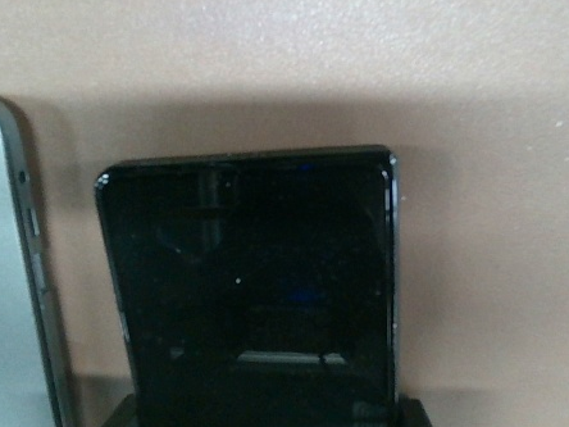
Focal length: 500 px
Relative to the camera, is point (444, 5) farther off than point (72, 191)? nope
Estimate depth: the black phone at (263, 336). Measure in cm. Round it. 12
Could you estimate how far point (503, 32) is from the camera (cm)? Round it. 12
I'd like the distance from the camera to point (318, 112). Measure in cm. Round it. 13
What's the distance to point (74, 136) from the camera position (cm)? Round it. 14
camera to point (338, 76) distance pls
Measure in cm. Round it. 12
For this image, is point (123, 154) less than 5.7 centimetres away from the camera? nope
